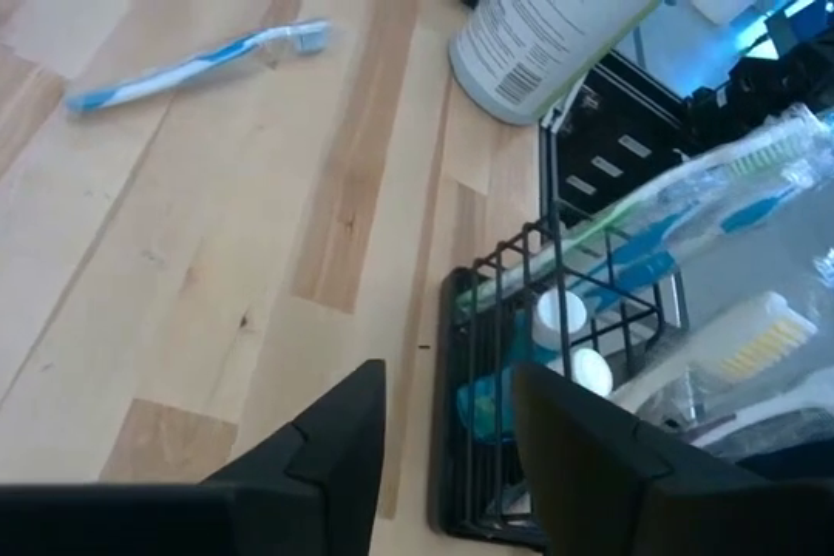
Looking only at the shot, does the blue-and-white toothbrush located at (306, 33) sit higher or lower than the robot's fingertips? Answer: higher
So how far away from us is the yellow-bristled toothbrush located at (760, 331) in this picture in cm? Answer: 13.1
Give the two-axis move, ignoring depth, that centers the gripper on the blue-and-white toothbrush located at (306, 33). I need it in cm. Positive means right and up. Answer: [-8.1, 10.0]
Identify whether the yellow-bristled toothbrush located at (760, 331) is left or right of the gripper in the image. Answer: right
